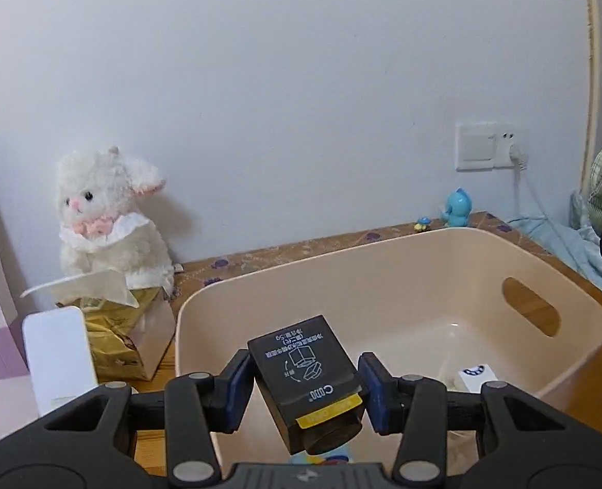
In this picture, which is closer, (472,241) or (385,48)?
(472,241)

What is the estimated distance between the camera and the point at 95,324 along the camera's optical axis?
0.36 metres

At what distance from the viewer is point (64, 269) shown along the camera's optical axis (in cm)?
42.8

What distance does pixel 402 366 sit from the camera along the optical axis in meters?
0.35

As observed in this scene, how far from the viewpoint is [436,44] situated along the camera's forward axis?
0.54 metres

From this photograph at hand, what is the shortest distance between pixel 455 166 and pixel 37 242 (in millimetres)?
723

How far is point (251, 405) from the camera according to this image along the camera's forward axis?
0.33 m

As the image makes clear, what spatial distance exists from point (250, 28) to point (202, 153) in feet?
0.64

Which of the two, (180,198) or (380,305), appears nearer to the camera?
(380,305)

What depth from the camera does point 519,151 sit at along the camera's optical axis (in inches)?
25.37

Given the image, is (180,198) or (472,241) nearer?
(472,241)

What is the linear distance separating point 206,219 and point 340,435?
490 millimetres

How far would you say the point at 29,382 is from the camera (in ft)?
1.59

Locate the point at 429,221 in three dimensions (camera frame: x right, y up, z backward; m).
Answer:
(0.208, 0.038, -0.600)

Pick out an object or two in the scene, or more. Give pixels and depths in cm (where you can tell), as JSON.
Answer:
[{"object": "wall socket", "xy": [485, 148], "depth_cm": 63.1}, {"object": "white phone stand", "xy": [57, 354], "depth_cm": 26.7}, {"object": "small white packet", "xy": [477, 374]}, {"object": "beige plastic bin", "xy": [585, 354]}, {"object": "gold tissue pack", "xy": [116, 338], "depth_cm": 34.8}, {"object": "white plush lamb", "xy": [106, 215], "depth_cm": 43.2}]

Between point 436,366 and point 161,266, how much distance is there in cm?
36.6

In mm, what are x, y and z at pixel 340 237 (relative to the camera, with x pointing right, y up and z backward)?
(65, 11, -631)

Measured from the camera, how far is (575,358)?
9.49 inches
